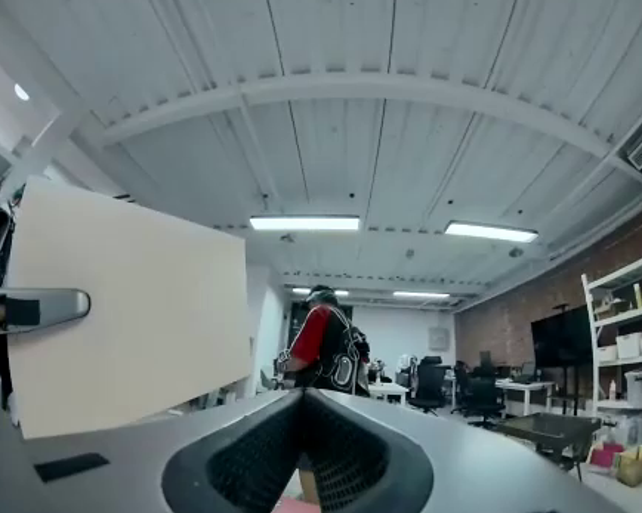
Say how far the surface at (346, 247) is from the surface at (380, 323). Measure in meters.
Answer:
2.3
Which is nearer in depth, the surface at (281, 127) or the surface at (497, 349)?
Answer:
surface at (281, 127)
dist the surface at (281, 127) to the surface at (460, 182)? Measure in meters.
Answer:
1.9
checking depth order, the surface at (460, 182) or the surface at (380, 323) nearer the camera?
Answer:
surface at (460, 182)
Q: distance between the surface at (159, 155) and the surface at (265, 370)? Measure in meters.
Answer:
3.9
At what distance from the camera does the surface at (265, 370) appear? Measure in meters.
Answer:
3.9
